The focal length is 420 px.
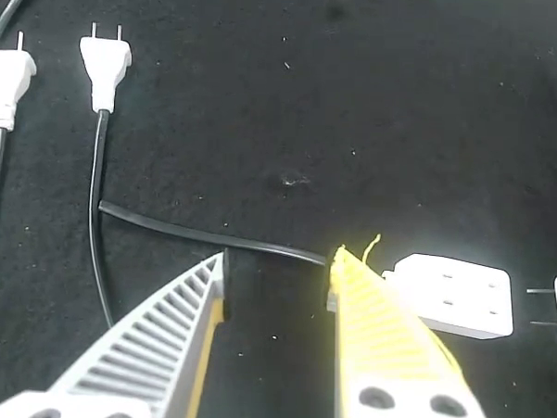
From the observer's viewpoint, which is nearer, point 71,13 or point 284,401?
point 284,401

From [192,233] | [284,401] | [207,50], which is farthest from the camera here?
[207,50]

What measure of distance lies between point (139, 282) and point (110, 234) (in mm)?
26

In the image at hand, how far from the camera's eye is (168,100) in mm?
224

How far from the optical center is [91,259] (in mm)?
178

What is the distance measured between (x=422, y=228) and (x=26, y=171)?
191mm

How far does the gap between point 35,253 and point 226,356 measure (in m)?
0.09

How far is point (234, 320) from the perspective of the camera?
7.04 inches

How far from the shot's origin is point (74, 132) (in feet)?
0.67

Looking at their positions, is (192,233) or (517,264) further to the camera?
(517,264)

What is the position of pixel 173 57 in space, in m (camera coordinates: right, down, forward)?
(-0.059, -0.085, 0.237)

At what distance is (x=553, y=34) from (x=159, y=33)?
0.934ft

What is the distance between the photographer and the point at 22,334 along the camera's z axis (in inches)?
6.34

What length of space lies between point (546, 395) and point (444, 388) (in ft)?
0.50

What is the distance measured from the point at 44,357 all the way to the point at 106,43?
157mm

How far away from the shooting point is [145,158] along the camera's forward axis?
0.20 meters

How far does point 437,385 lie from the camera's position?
3.07 inches

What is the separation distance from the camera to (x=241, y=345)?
0.573 feet

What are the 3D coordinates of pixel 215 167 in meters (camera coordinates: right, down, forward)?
(-0.032, -0.021, 0.211)

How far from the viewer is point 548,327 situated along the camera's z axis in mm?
205

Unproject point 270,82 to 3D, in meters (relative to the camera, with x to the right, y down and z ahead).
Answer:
(-0.005, -0.073, 0.243)

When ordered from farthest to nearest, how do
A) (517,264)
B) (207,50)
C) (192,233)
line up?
(207,50) > (517,264) > (192,233)

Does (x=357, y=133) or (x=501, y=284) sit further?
(x=357, y=133)
